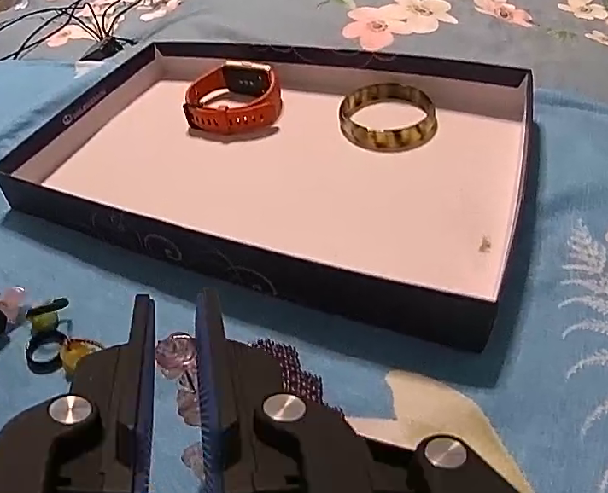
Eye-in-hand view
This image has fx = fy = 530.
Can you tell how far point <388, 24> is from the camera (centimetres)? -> 55.4 cm
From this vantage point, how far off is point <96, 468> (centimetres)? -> 7.0 cm
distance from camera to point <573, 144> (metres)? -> 0.282 m
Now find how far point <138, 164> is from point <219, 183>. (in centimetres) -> 6.4 cm
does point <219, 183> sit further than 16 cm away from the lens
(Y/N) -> Y
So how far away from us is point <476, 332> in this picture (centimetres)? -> 19.5 cm
